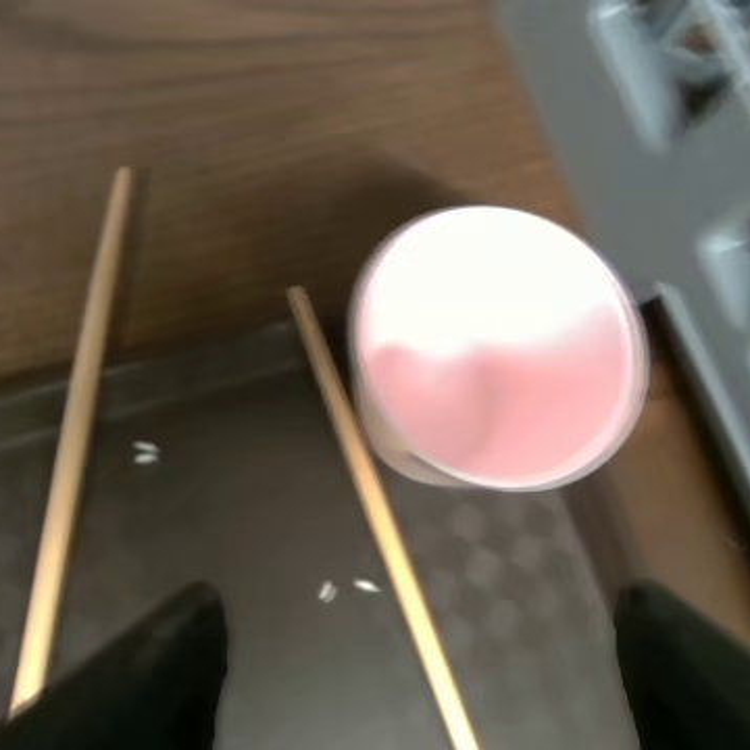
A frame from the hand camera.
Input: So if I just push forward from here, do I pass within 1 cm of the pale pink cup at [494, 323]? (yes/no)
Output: No
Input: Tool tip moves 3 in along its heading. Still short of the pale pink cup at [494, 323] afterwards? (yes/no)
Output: Yes
